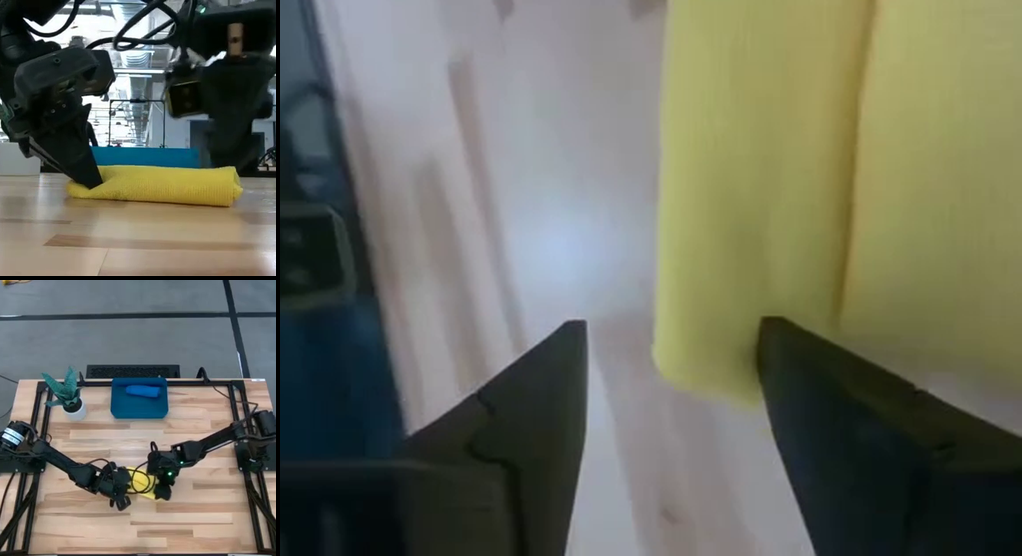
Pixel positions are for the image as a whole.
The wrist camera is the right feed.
The cloth at pixel 850,131 appears at a camera distance of 104 mm.
Lining up the fingers on the cloth at pixel 850,131 means moving them 32 mm right and 38 mm up.
